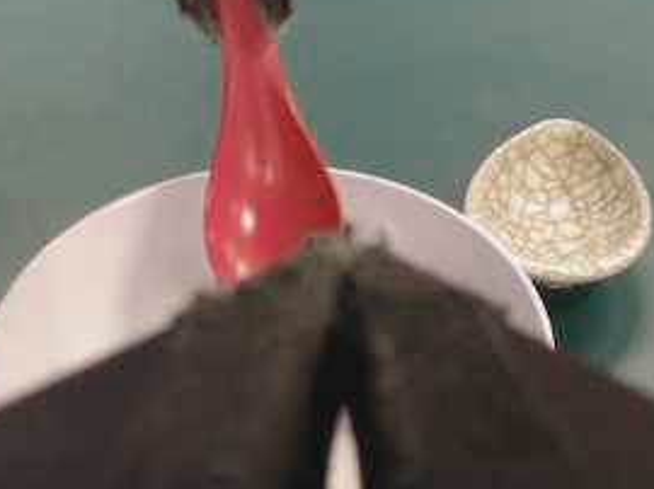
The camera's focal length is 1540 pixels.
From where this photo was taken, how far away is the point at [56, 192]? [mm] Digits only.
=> 557
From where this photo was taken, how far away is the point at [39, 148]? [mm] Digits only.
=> 576
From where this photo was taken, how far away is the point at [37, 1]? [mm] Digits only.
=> 651
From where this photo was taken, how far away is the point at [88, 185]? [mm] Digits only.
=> 561
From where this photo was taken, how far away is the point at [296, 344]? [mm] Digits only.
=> 90
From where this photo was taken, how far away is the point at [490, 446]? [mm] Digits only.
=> 73
